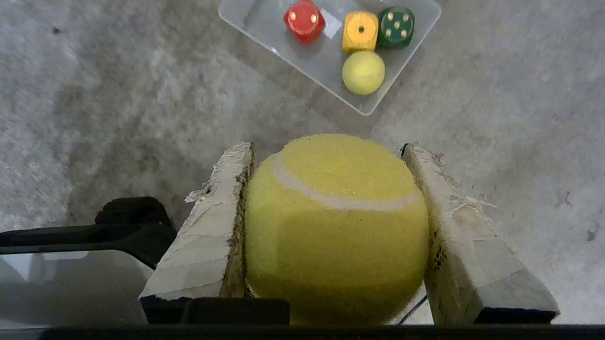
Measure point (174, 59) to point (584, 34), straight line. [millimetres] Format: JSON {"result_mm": 670}
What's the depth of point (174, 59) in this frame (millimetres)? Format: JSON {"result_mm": 523}
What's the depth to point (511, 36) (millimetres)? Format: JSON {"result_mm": 479}
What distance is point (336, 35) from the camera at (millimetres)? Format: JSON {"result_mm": 496}
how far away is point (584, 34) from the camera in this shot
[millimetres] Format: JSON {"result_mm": 475}
